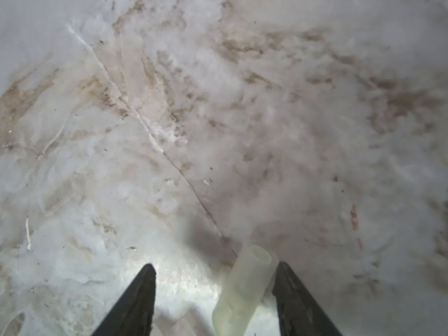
(1) Distance, please: fingertips to the pale translucent pen cap located at <243, 292>.
Solution: Approx. 0.018 m
